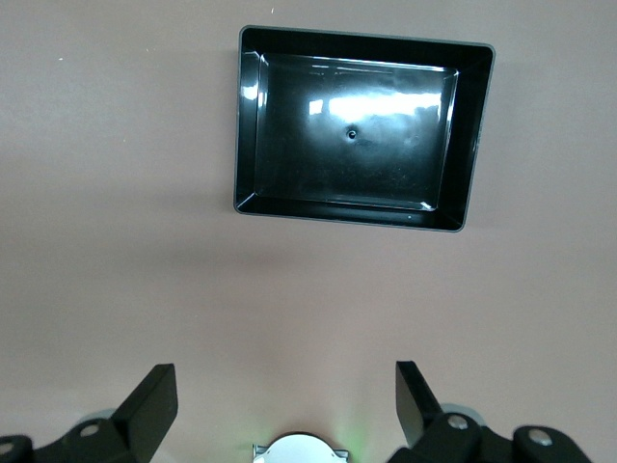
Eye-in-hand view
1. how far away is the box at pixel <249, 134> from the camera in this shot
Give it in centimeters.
The depth is 56.5 centimeters.
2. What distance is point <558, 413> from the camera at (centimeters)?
Its depth is about 68.3 centimeters.
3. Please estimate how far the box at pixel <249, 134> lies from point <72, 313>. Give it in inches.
It's about 18.4 inches.
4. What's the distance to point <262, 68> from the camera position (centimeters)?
I'd estimate 57.1 centimeters.
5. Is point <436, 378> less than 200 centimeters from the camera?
yep
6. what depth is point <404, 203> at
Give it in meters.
That's 0.611 meters.
